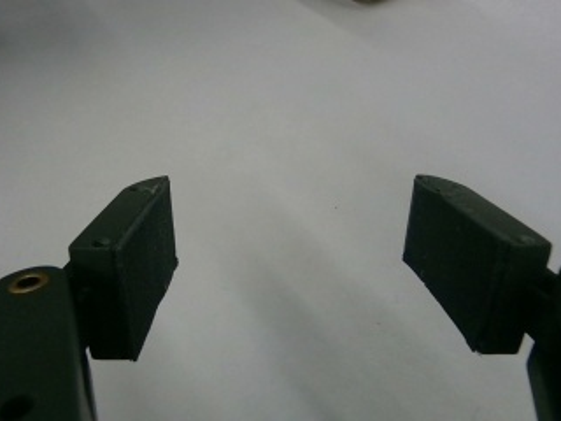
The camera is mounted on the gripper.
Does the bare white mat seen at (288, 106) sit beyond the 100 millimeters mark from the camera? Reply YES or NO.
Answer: YES
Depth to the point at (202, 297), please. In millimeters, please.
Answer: approx. 169 millimeters
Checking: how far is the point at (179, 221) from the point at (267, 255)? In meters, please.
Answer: approx. 0.048 meters
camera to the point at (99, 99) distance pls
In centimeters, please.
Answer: approx. 23.2 centimeters
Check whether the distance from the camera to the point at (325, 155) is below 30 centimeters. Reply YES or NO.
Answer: YES
